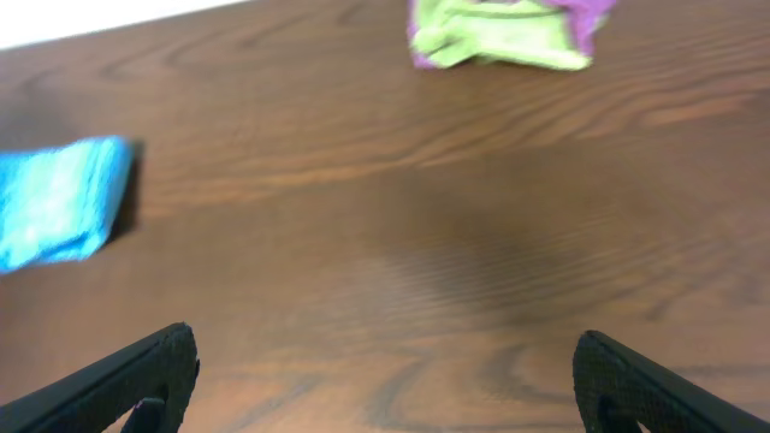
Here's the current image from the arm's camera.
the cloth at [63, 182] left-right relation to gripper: Left.
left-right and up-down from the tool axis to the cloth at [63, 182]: 31.4 centimetres left, then 5.7 centimetres down.
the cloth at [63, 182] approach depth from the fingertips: 28.4 centimetres.
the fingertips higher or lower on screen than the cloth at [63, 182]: Lower.
